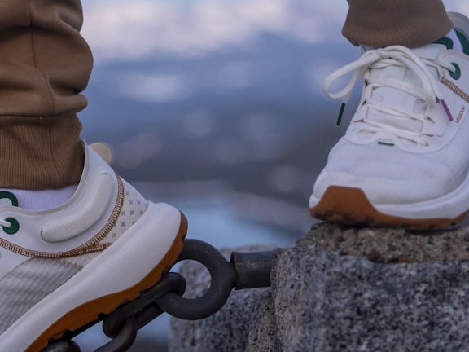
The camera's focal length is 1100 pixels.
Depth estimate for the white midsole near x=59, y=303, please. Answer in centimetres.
84.9
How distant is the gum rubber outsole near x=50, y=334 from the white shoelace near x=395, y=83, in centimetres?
32.9
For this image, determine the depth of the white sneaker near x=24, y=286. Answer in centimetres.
85.0
